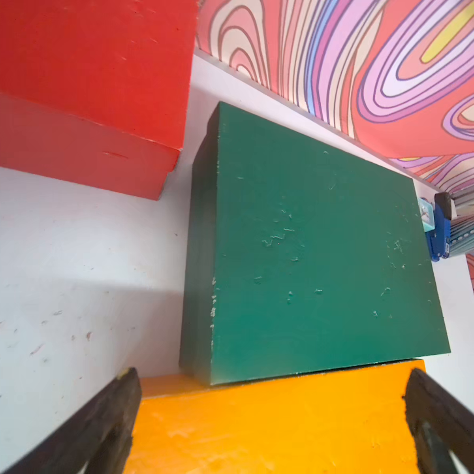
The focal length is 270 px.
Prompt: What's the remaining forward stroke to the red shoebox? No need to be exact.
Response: Depth-wise, along the approach, the red shoebox lies in front of the fingers by 16 centimetres.

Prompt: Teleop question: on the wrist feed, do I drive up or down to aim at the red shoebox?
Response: Per the wrist feed, pointing the jaws at the red shoebox needs a move up.

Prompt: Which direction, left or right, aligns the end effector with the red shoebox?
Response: To reach the red shoebox, the hand has to go left.

